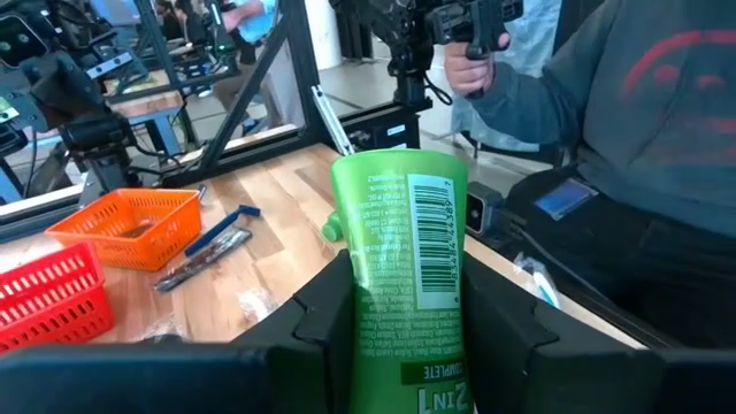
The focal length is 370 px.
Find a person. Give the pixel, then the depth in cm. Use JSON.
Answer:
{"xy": [644, 150], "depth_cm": 67.7}

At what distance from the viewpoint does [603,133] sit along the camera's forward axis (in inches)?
28.96

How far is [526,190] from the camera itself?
936 mm

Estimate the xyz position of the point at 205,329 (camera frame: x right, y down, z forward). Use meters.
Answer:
(-0.171, 0.123, 0.383)

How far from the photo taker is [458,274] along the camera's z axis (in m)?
0.090

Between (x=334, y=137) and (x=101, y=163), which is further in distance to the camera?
(x=334, y=137)

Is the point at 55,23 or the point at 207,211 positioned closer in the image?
the point at 55,23

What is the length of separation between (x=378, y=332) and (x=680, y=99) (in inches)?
29.50

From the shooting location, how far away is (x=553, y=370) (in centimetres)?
5.5

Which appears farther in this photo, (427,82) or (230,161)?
(427,82)

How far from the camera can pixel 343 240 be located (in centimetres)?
49.4

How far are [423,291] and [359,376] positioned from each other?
23 millimetres

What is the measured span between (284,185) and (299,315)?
0.622 metres

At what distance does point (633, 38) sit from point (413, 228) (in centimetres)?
75.4

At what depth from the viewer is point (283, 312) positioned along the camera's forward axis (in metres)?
0.069

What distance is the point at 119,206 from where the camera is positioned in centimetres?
58.0

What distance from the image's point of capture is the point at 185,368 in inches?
1.33

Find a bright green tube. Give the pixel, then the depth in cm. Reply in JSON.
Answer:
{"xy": [400, 247], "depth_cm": 8.6}

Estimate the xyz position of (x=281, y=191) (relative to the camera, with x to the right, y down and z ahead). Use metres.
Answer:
(-0.156, -0.033, 0.653)
